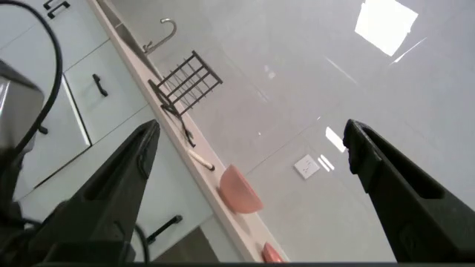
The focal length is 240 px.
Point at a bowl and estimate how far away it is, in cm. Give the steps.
Position in the image: (240, 197)
Edges: (223, 173), (250, 212)
Span in pixels = sqrt((250 - 223)^2 + (212 - 173)^2) = 47 px
Real span ≈ 11.8 cm
Depth = focal length * real span / span in pixels = 240 * 11.8 / 47 = 60.3 cm
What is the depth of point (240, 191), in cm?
59.0
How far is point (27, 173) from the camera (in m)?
0.763
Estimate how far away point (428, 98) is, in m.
1.095
